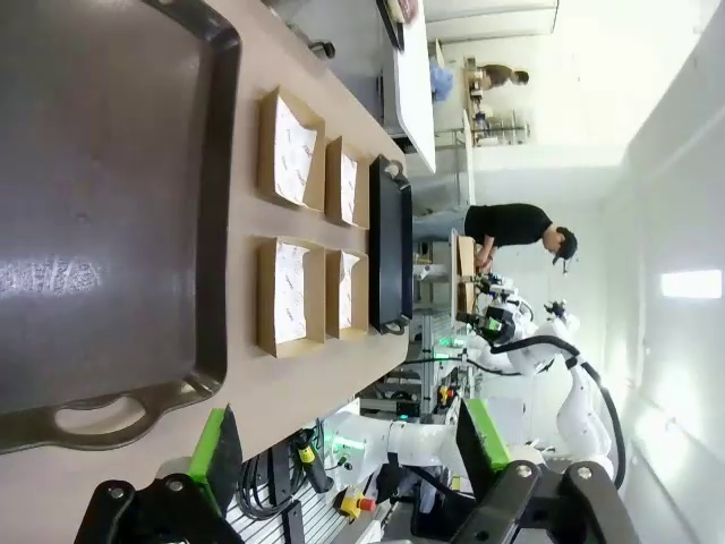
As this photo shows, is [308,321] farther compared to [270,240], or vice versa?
[308,321]

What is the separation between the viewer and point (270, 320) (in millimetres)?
465

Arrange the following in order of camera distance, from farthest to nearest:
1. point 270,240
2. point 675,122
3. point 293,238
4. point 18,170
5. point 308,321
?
point 675,122, point 308,321, point 293,238, point 270,240, point 18,170

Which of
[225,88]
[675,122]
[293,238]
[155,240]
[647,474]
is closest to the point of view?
[155,240]

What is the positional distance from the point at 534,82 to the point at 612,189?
141.9 cm

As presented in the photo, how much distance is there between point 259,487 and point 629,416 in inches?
125.54

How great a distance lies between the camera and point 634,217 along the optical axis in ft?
9.19

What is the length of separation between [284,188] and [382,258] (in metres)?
0.40

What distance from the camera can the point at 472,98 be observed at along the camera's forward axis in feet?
12.13

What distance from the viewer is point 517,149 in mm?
3399

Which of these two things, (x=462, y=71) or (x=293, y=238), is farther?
(x=462, y=71)

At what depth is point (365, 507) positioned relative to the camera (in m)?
1.03

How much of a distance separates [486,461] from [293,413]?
1.616 feet

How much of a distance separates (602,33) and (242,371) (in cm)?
468.6

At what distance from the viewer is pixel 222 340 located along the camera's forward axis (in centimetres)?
37.8

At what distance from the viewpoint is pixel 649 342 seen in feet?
8.19

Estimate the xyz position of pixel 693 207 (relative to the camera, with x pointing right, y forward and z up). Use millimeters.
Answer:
(1926, 1804, 402)

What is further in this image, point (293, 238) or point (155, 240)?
point (293, 238)

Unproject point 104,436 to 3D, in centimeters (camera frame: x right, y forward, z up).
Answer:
(-18.3, 23.7, -11.4)

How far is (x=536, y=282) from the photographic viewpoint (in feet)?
12.78

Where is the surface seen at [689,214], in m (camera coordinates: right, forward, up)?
(1.943, 1.867, 0.370)

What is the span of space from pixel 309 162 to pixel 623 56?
4.19m

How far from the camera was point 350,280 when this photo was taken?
75.1 cm
